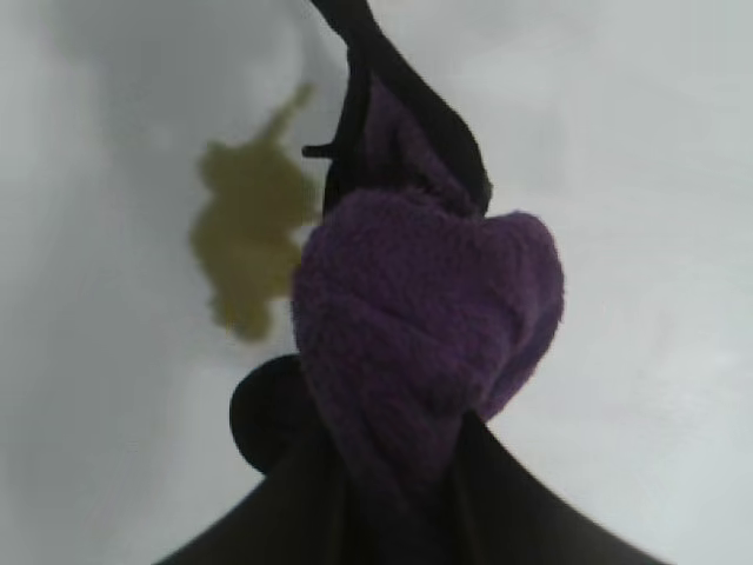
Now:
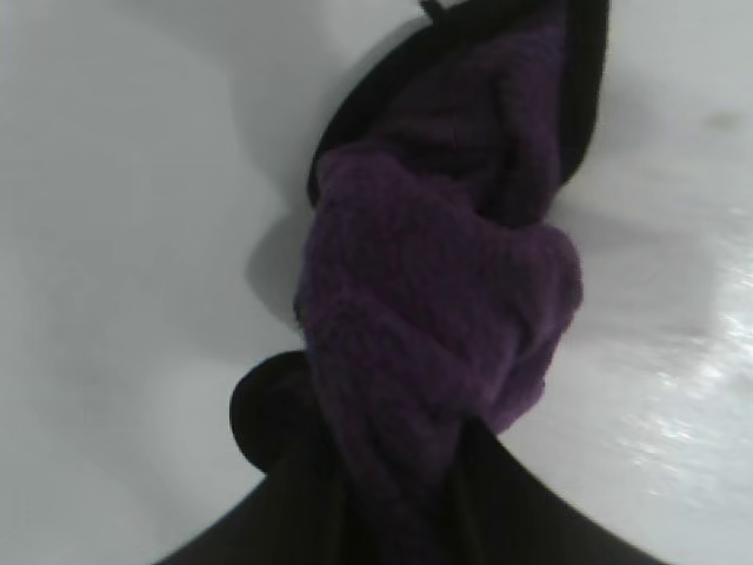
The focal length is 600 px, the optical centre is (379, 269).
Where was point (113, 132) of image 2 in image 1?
out of view
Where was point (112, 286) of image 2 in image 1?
out of view
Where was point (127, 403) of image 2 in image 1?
out of view
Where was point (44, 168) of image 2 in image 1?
out of view
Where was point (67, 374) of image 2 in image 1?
out of view
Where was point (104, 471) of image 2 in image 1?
out of view
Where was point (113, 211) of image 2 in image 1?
out of view
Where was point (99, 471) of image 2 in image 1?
out of view
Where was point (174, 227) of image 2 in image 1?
out of view
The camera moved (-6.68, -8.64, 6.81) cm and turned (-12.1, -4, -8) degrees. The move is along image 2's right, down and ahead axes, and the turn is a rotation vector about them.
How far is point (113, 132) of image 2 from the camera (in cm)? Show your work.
In image 1: out of view, so can't triangulate
Depth ~ 14.2 cm
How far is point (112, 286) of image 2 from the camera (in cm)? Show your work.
In image 1: out of view, so can't triangulate
Depth ~ 15.6 cm
